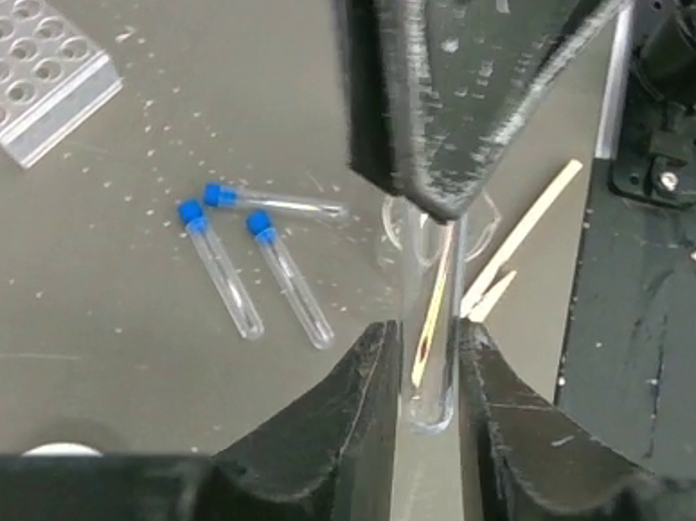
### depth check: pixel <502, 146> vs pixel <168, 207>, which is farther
pixel <168, 207>

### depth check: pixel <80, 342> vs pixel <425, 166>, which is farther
pixel <80, 342>

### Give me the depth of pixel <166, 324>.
roughly 406 millimetres

